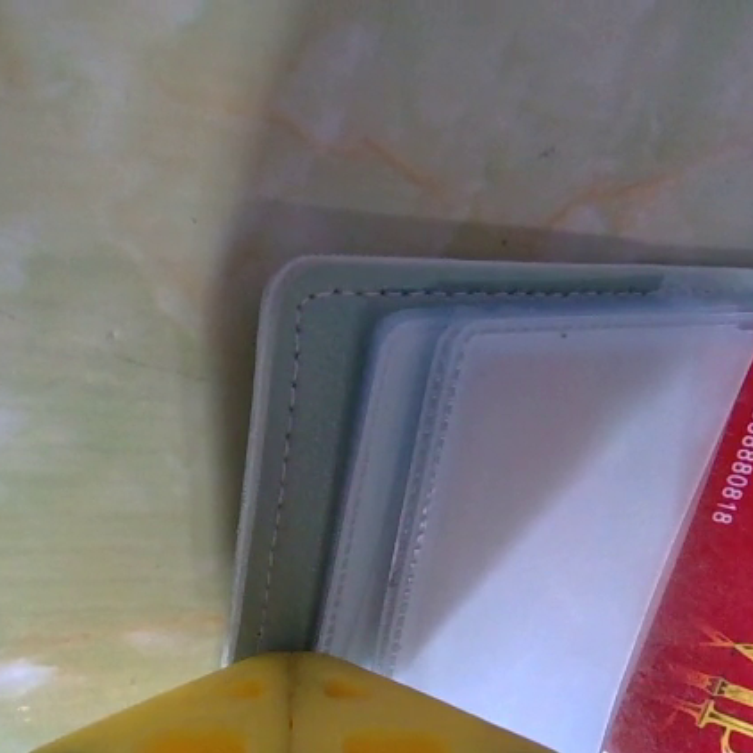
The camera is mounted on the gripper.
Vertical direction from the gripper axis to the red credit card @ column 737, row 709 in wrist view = Down
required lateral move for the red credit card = Right
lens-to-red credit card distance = 4 inches
